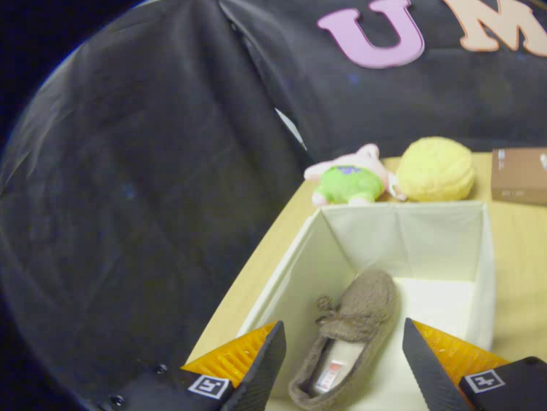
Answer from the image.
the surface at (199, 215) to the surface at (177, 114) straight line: 32.3 cm
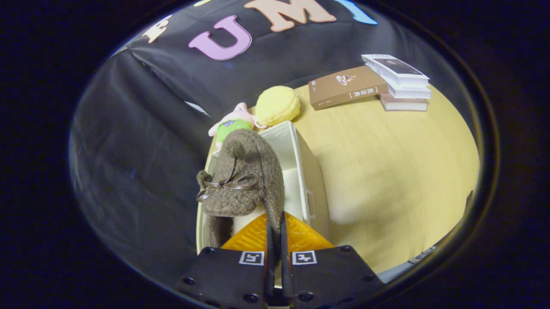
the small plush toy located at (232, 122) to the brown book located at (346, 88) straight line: 40.8 cm
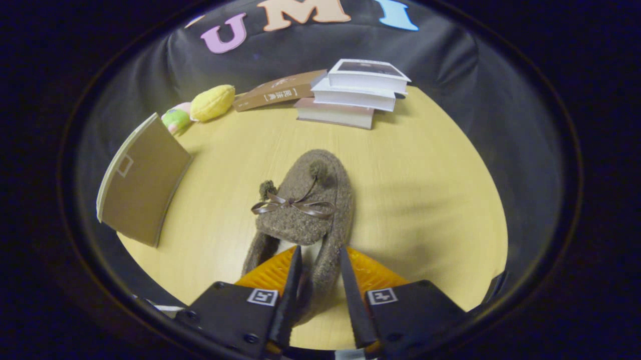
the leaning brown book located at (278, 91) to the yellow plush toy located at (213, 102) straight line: 23.7 cm
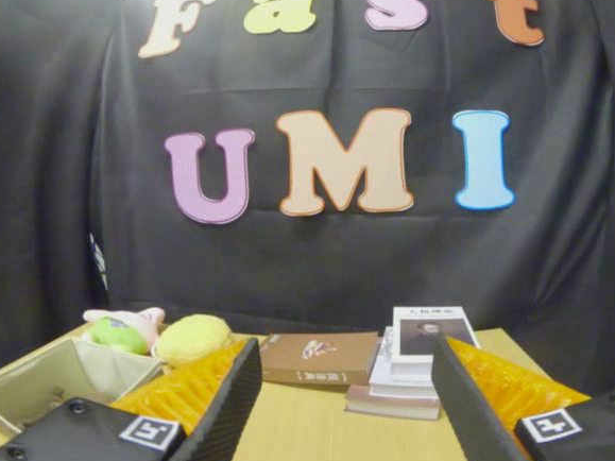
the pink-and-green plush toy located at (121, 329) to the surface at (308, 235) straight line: 58.2 cm
